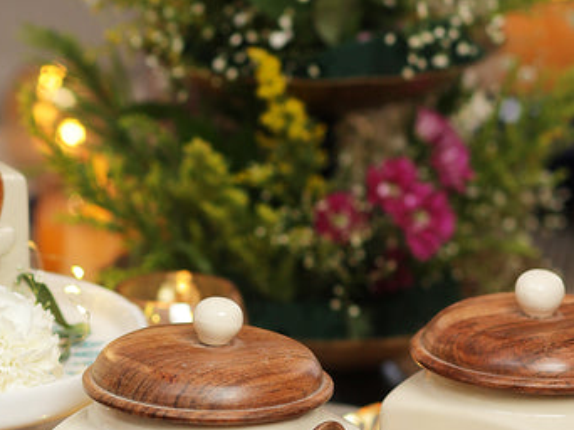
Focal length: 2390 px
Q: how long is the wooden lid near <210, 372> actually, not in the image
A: ~0.100 metres
